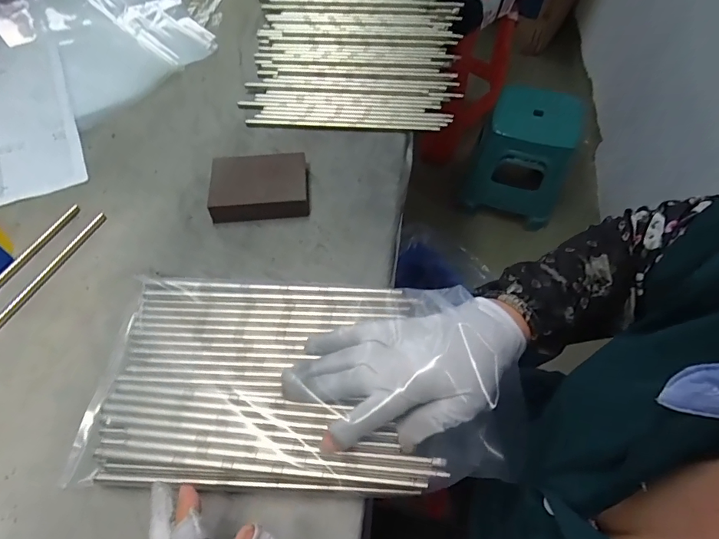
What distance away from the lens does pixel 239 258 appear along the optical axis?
40.4cm

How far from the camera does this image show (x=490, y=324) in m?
0.309

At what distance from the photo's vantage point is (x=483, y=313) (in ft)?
1.036

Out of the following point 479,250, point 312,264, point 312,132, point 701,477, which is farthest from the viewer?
point 479,250

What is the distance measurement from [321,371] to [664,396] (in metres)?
0.203

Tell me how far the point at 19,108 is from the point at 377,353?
1.797ft

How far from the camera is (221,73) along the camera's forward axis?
1.900ft

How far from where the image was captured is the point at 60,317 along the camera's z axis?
366 mm

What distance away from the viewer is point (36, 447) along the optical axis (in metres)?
0.308

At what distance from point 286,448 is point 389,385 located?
85 mm

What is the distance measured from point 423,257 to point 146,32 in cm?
79.9

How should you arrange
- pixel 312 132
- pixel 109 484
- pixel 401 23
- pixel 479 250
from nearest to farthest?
pixel 109 484, pixel 312 132, pixel 401 23, pixel 479 250

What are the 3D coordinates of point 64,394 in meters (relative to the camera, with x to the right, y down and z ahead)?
(-0.239, 0.101, 0.332)

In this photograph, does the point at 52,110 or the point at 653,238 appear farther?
the point at 52,110

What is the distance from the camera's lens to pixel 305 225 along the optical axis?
432mm

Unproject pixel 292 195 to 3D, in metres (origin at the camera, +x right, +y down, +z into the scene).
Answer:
(-0.067, -0.073, 0.426)

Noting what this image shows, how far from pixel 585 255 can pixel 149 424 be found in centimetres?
35.2

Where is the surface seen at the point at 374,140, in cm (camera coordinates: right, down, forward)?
(1.7, -14.9, 51.2)

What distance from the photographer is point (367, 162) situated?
0.488 m

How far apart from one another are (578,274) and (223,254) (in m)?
0.307

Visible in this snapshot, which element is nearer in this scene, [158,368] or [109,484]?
[109,484]

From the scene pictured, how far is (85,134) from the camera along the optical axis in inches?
19.92
